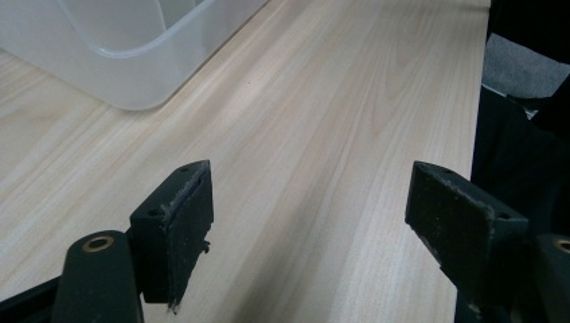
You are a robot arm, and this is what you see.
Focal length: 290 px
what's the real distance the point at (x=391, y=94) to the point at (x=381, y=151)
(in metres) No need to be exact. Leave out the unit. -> 0.06
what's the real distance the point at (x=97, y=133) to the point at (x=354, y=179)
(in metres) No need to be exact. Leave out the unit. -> 0.15
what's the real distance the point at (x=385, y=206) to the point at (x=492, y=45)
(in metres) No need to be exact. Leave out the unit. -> 1.79
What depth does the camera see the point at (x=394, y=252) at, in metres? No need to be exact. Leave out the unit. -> 0.16
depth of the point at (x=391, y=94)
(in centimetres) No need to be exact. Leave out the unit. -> 22
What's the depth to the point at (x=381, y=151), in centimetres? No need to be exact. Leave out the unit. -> 19
